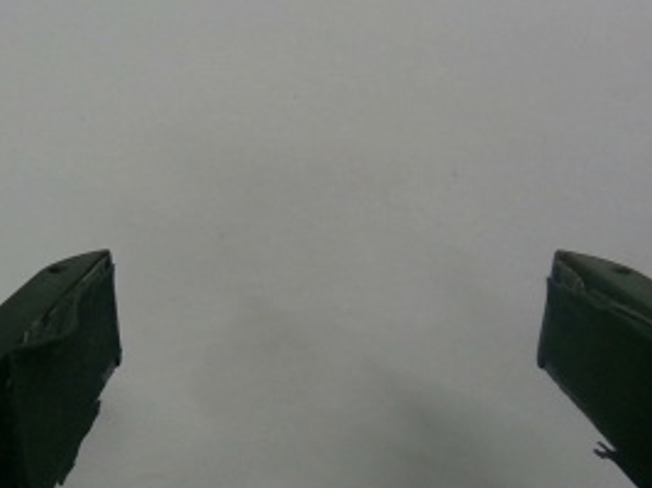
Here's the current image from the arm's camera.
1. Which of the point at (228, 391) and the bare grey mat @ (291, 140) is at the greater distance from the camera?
bare grey mat @ (291, 140)
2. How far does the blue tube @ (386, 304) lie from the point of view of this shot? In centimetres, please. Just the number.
Not in the image.
